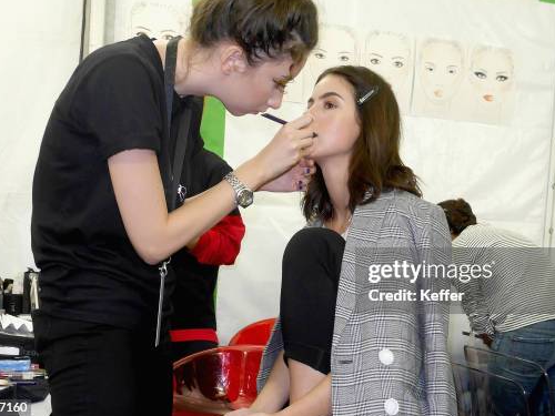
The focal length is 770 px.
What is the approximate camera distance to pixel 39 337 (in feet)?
3.62

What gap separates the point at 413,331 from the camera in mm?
1380

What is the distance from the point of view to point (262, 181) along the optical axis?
118 cm

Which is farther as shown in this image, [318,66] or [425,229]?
[318,66]

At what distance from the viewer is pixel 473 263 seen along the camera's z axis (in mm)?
2702

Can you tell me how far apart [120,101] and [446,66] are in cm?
255

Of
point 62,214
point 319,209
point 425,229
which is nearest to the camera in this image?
point 62,214

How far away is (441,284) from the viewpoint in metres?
1.41

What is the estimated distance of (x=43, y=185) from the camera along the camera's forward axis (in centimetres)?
108

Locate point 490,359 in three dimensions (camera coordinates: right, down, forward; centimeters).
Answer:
(53, 38, 192)

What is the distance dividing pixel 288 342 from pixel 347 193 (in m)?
0.40

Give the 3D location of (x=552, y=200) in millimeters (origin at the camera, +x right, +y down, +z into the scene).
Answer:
(1238, -35, 3453)

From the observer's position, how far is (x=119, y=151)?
1.02 metres

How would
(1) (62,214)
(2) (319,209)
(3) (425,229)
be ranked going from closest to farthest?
(1) (62,214)
(3) (425,229)
(2) (319,209)

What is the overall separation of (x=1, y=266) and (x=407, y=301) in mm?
1983

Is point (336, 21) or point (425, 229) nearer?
point (425, 229)

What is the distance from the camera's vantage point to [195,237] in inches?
44.5

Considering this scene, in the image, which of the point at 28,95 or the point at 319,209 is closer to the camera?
the point at 319,209

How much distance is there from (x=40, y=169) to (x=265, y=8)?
1.28 ft

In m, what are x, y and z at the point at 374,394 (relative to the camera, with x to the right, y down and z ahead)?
(0.17, 0.32, 1.33)

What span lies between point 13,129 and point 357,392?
2012 mm

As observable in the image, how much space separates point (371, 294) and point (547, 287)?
1.49 metres

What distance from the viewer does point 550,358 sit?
8.60 feet
